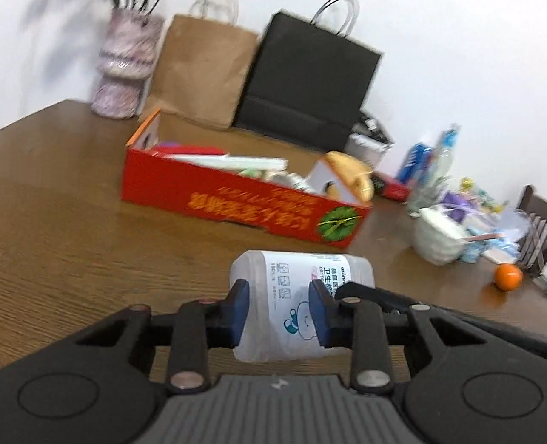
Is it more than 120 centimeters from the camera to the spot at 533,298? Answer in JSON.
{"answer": false}
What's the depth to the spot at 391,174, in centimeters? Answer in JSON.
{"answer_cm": 88.8}
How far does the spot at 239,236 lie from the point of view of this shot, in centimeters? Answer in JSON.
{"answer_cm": 38.8}
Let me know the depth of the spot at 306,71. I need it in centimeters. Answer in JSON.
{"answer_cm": 61.5}
